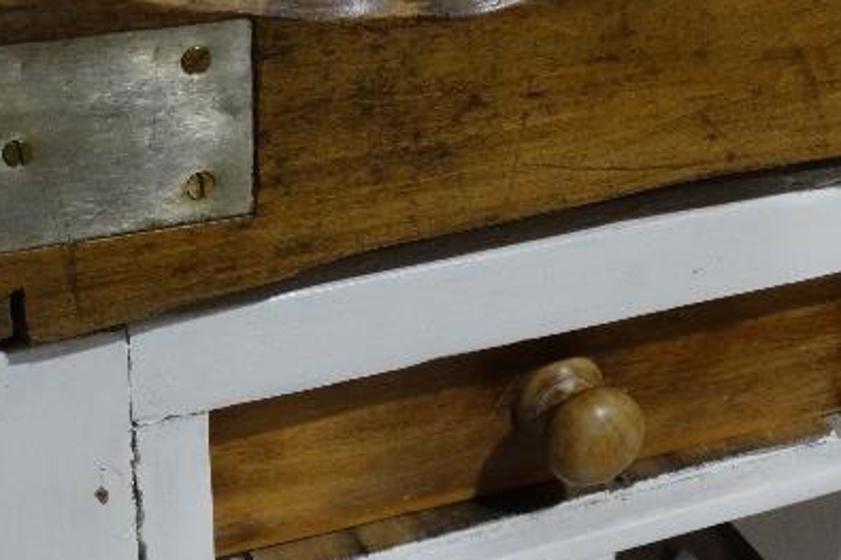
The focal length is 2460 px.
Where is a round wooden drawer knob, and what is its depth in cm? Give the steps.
Position in the image: (580, 422)
Edges: (537, 371), (622, 473)
Span in the image = √((622 − 537)² + (473 − 371)²) = 133 px
True span ≈ 6.3 cm
Distance = focal length × true span ÷ span in the image = 2460 × 6.3 ÷ 133 = 116.5 cm
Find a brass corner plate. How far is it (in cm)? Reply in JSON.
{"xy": [67, 139], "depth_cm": 95.5}
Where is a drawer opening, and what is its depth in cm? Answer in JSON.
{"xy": [499, 463], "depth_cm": 121.2}
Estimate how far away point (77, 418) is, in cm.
104.9
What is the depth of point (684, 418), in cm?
125.2
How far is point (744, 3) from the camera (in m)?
1.052
